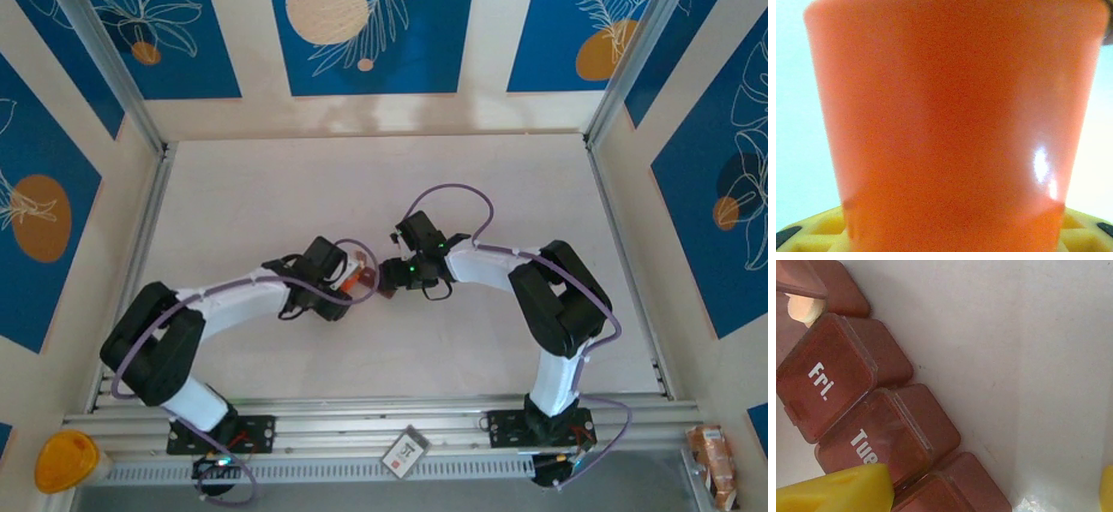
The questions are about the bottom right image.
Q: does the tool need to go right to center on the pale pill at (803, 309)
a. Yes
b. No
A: b
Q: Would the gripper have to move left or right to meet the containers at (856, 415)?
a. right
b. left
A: b
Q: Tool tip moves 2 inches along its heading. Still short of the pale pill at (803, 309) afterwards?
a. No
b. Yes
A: a
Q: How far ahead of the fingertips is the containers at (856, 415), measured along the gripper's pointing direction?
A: 0.5 centimeters
